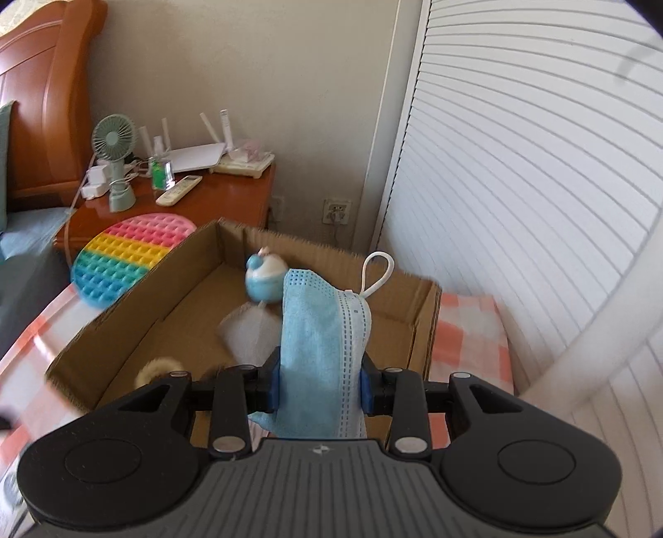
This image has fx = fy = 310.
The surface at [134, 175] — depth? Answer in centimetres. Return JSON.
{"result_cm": 56.9}
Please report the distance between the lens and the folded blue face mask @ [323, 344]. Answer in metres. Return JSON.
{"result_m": 0.119}
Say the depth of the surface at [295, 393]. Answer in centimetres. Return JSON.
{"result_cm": 11.3}
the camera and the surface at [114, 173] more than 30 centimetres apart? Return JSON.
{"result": true}
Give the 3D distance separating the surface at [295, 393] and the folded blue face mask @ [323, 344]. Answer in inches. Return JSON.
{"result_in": 0.9}
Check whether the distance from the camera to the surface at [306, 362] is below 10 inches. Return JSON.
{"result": true}
